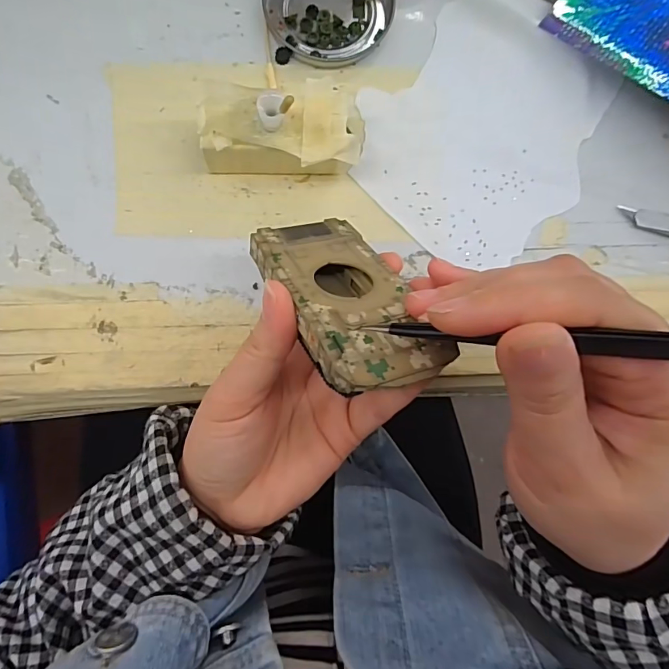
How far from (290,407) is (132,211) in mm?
146

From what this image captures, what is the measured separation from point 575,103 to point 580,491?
243 millimetres

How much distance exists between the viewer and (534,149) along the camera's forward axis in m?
0.276

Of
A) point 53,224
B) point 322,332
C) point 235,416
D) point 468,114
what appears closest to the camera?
point 322,332

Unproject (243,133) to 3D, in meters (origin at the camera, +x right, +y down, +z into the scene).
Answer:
(-0.048, -0.106, 0.224)

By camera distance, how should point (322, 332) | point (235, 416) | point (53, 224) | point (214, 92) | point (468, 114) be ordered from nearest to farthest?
point (322, 332)
point (235, 416)
point (214, 92)
point (53, 224)
point (468, 114)

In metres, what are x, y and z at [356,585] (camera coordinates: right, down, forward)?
(0.011, 0.138, 0.259)

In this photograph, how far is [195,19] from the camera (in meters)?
0.258

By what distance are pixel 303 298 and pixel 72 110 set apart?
7.98 inches

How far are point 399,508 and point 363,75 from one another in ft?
0.917

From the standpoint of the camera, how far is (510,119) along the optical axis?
0.903 ft

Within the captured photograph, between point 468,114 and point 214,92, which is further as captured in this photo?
point 468,114

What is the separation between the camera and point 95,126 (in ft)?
0.810

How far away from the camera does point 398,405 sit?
192mm

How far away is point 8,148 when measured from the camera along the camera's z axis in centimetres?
24.0

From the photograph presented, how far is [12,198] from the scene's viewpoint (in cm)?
23.7

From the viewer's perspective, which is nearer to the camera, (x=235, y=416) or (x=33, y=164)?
(x=235, y=416)

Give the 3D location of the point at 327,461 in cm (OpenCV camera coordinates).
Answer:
(-0.5, 5.8, 21.1)

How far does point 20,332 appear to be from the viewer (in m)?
0.233

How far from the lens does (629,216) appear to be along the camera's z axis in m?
0.281

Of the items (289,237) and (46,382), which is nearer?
(289,237)

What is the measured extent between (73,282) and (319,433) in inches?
6.41

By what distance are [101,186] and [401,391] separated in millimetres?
205
